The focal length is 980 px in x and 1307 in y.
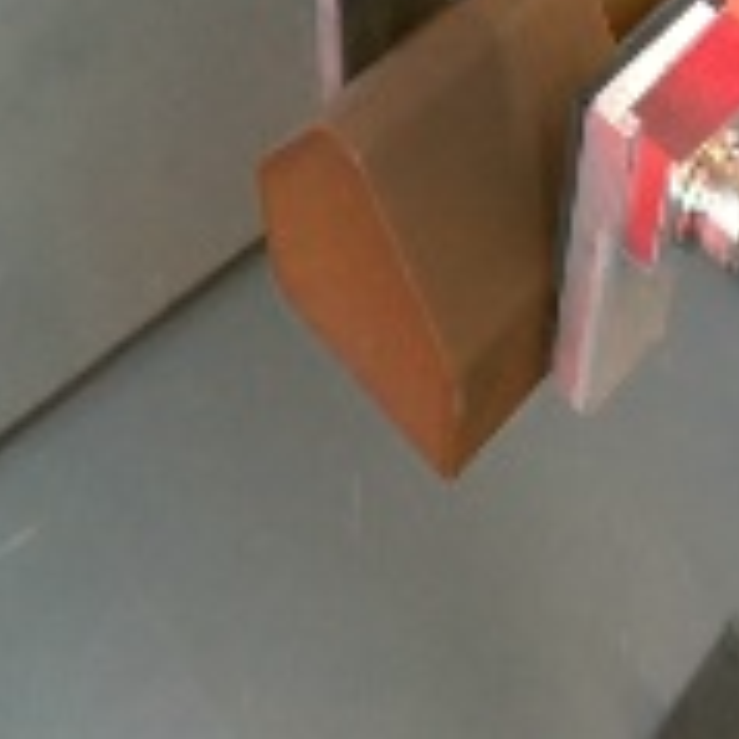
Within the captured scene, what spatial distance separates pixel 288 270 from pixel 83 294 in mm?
235

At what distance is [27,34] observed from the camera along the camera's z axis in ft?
1.13

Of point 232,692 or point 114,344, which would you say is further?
point 114,344

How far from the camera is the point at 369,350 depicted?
13.6 cm

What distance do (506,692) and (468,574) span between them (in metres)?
0.03

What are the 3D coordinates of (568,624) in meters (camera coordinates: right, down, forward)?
(0.068, 0.065, 0.324)

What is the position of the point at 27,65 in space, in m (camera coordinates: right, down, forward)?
(-0.117, -0.078, 0.345)

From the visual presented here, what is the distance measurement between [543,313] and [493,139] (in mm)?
19

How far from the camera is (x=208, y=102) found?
37.4cm

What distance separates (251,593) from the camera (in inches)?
13.02

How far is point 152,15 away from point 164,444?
0.384 feet

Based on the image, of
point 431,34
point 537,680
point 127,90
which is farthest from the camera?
point 127,90

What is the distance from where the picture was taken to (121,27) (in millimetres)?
357

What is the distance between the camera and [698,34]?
109 mm

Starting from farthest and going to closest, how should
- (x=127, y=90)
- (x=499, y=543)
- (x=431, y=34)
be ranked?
(x=127, y=90), (x=499, y=543), (x=431, y=34)

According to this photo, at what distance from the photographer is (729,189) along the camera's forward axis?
0.11 m

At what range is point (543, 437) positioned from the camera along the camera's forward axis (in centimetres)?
35.6

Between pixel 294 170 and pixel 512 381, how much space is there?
36 mm

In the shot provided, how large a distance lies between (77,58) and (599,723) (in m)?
0.25

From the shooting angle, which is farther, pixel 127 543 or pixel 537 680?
pixel 127 543

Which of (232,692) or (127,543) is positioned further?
(127,543)

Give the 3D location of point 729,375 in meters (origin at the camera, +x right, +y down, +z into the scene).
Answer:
(0.139, 0.002, 0.367)

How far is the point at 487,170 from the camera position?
0.416 feet
